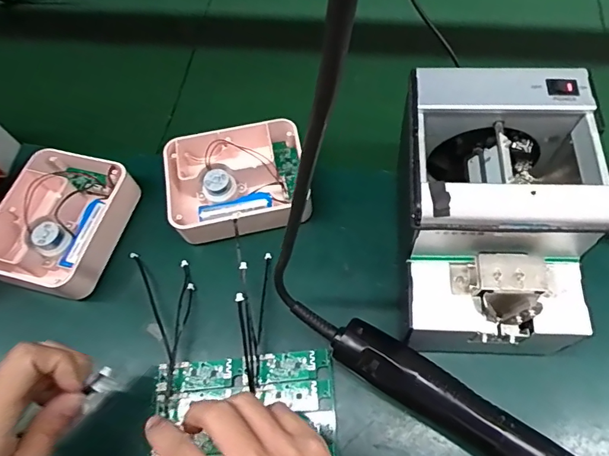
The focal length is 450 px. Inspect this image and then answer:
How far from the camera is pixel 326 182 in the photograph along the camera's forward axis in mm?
458

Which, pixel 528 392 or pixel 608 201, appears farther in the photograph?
pixel 528 392

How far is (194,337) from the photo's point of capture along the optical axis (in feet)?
1.316

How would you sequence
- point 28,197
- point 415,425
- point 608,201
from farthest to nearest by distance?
1. point 28,197
2. point 415,425
3. point 608,201

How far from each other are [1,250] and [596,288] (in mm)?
536

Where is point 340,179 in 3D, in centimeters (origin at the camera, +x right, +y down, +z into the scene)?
(3.8, -5.0, 46.4)

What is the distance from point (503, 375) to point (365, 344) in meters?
0.139

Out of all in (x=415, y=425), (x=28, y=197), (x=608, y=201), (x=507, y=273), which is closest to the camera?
(x=608, y=201)

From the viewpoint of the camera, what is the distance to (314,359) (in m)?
0.380

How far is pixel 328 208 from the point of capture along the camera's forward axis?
17.63 inches

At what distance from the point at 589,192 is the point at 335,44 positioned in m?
0.227

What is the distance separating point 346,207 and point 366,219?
23mm

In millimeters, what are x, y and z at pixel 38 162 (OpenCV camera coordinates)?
(-252, -62, 453)

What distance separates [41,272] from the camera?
43.6 cm

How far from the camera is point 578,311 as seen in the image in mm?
300

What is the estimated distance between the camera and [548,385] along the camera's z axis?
37.1 cm

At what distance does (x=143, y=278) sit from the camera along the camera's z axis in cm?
43.9

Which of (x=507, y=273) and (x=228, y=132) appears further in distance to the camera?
(x=228, y=132)

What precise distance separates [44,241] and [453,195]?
0.359 metres

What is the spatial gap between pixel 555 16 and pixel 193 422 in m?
0.784

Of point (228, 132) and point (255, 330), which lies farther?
point (228, 132)

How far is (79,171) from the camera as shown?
465 millimetres

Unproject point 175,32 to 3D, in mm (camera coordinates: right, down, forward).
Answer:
(-222, -340, 806)
